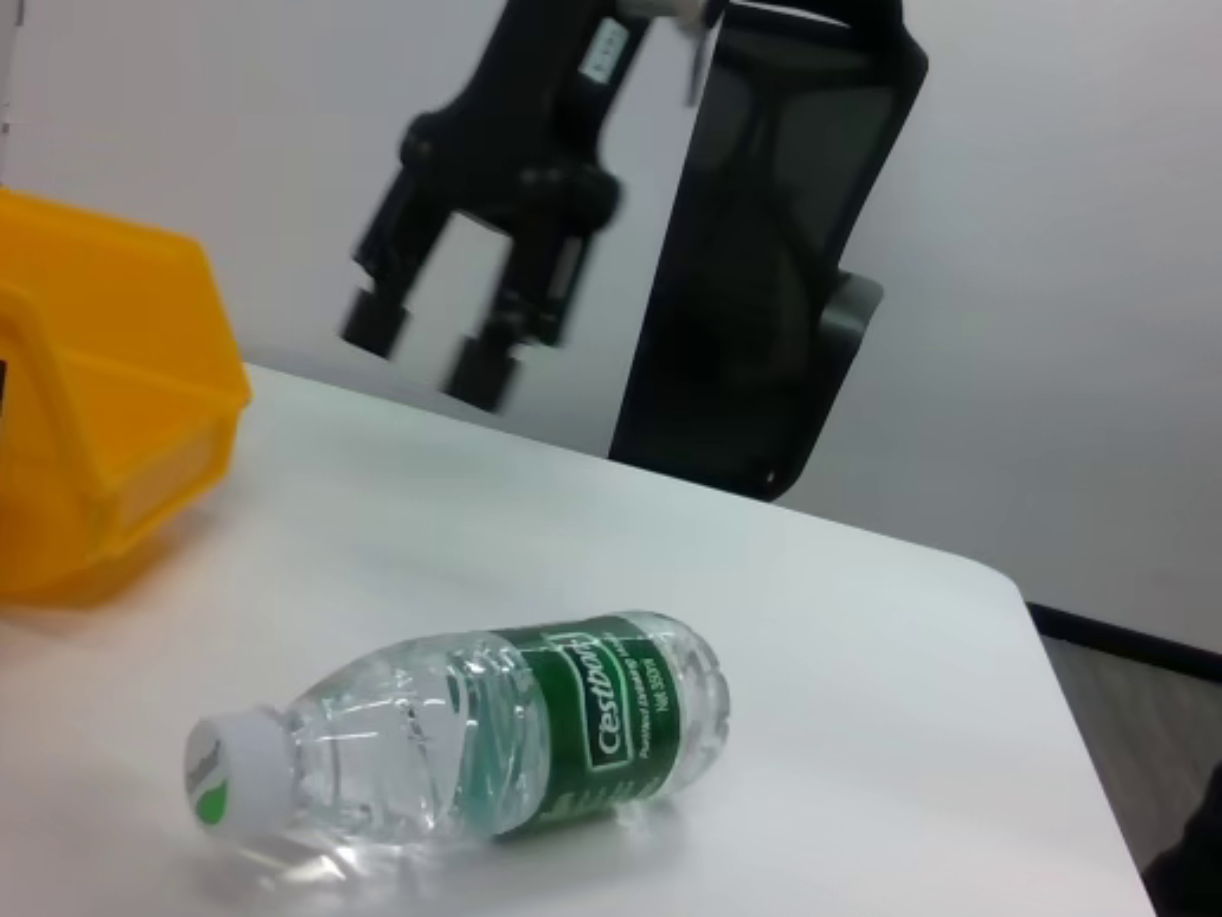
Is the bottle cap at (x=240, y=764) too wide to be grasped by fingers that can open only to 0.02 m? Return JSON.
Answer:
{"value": true}
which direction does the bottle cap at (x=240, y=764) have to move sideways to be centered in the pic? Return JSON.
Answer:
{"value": "right"}
